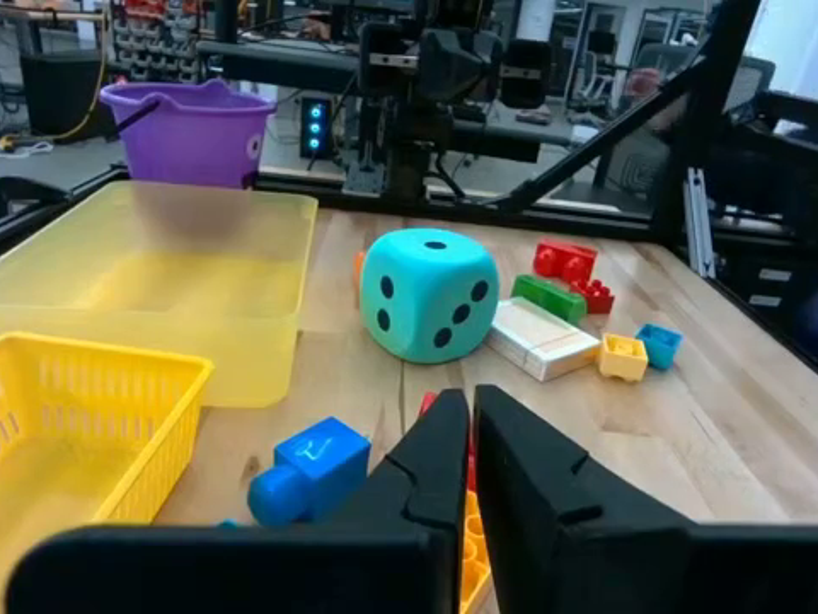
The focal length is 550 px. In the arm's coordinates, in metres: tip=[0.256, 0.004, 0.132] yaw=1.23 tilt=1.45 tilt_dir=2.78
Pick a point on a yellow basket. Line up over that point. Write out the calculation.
Yellow basket: pixel (33, 446)
Spot straight below the gripper: below the image
Offset right in the image ≈ -0.199 m
Offset up in the image ≈ 0.139 m
Image right, in the arm's axes = (cos(yaw), sin(yaw)) = (cos(1.23), sin(1.23)) = (0.334, 0.942)
Image up, in the arm's axes = (-sin(yaw), cos(yaw)) = (-0.942, 0.334)
Move = offset right × image right + offset up × image up = -0.199 × (0.334, 0.942) + 0.139 × (-0.942, 0.334) = (-0.197, -0.141) m
Target = tip + move = (0.256, 0.004) + (-0.197, -0.141) = (0.059, -0.137) m
Length of the move = √((-0.197)² + (-0.141)²) = 0.242 m
Lined up before the move (within 0.02 m)? 0.242 ≥ 0.02, so no
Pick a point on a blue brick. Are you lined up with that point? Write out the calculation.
Blue brick: pixel (662, 340)
Spot straight below the gripper: below the image
Offset right in the image ≈ 0.208 m
Offset up in the image ≈ 0.304 m
Image right, in the arm's axes = (cos(yaw), sin(yaw)) = (cos(1.23), sin(1.23)) = (0.334, 0.942)
Image up, in the arm's axes = (-sin(yaw), cos(yaw)) = (-0.942, 0.334)
Move = offset right × image right + offset up × image up = 0.208 × (0.334, 0.942) + 0.304 × (-0.942, 0.334) = (-0.217, 0.297) m
Target = tip + move = (0.256, 0.004) + (-0.217, 0.297) = (0.039, 0.301) m
Length of the move = √((-0.217)² + 0.297²) = 0.368 m
Lined up (within 0.02 m)? 0.368 ≥ 0.02, so no
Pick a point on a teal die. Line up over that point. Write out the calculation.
Teal die: pixel (432, 272)
Spot straight below the gripper: below the image
Offset right in the image ≈ 0.009 m
Offset up in the image ≈ 0.256 m
Image right, in the arm's axes = (cos(yaw), sin(yaw)) = (cos(1.23), sin(1.23)) = (0.334, 0.942)
Image up, in the arm's axes = (-sin(yaw), cos(yaw)) = (-0.942, 0.334)
Move = offset right × image right + offset up × image up = 0.009 × (0.334, 0.942) + 0.256 × (-0.942, 0.334) = (-0.238, 0.094) m
Target = tip + move = (0.256, 0.004) + (-0.238, 0.094) = (0.018, 0.098) m
Length of the move = √((-0.238)² + 0.094²) = 0.256 m
Lined up before the move (within 0.02 m)? 0.256 ≥ 0.02, so no
